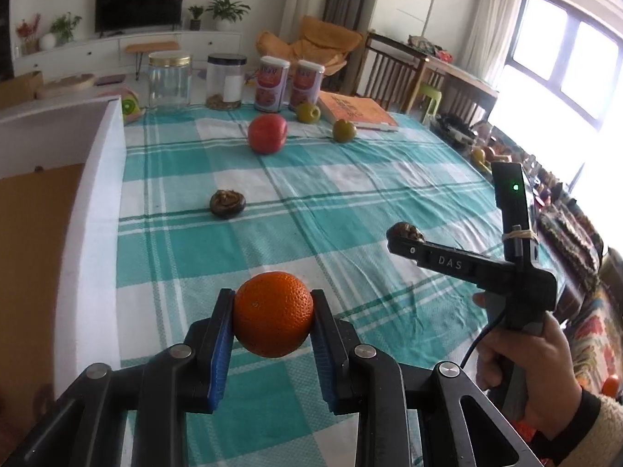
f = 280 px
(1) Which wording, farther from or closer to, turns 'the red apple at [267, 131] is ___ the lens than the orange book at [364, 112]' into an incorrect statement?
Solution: farther from
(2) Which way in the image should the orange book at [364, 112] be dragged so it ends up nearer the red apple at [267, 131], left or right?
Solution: left
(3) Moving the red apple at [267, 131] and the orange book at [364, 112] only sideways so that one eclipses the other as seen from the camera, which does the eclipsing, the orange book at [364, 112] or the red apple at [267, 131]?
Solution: the red apple
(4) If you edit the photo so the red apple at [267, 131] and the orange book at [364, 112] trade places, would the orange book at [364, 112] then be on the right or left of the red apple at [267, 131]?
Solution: left
